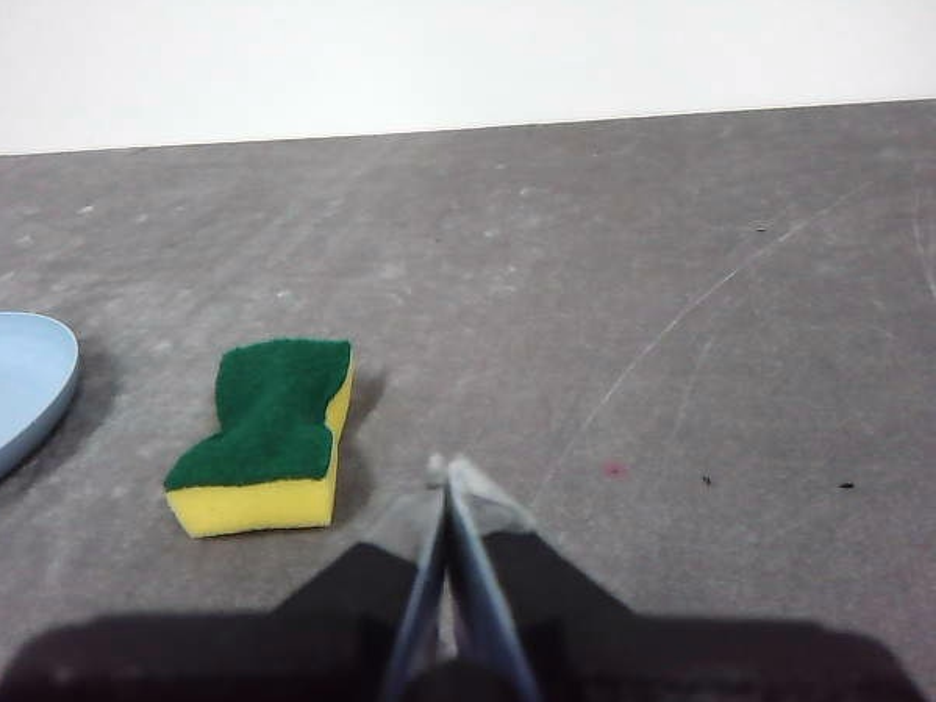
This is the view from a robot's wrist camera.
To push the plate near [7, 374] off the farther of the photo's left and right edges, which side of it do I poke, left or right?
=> left
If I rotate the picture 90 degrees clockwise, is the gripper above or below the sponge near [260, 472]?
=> below
